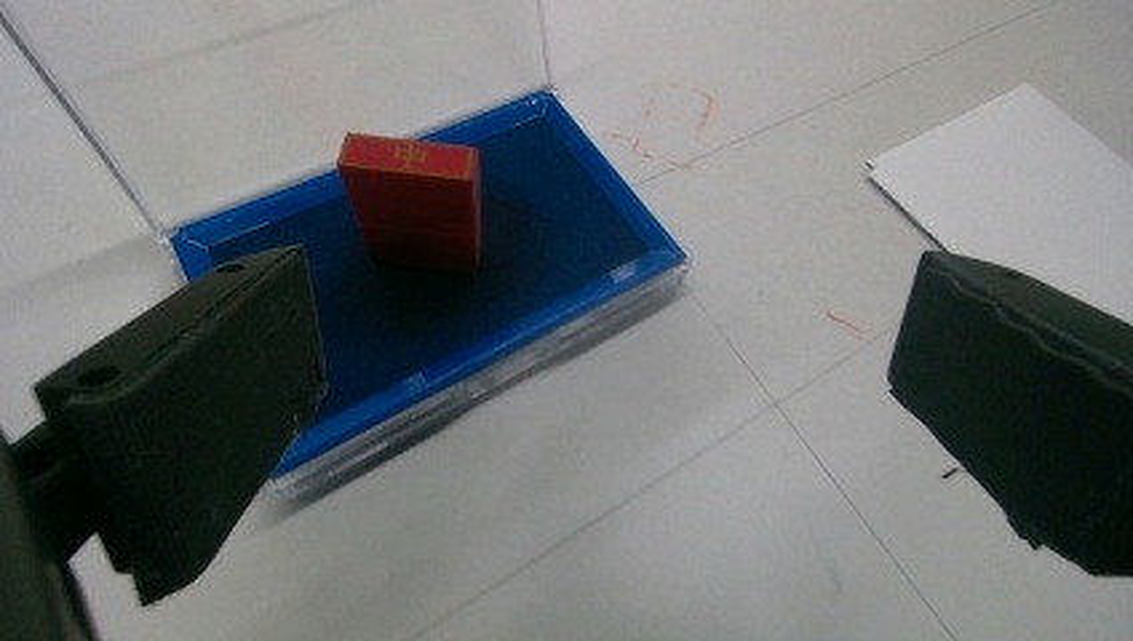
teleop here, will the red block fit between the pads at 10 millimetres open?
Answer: no
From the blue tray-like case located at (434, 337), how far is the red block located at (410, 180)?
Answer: about 45 millimetres
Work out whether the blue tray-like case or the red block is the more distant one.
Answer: the blue tray-like case
